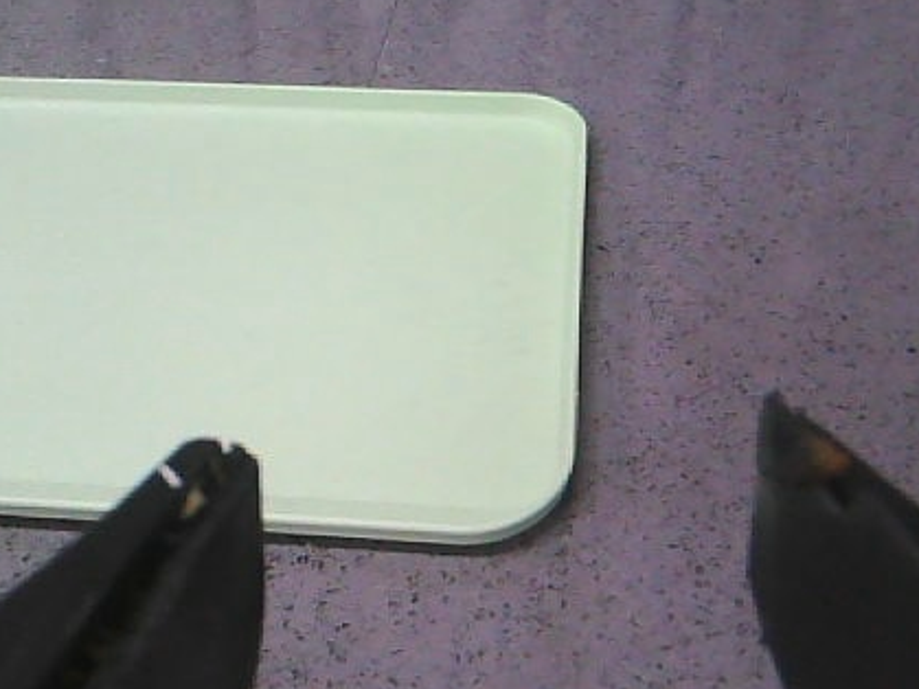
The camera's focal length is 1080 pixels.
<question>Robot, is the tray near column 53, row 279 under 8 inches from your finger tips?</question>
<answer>No.</answer>
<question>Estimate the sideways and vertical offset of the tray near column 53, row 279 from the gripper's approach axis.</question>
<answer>7.0 inches left / 4.3 inches down.</answer>
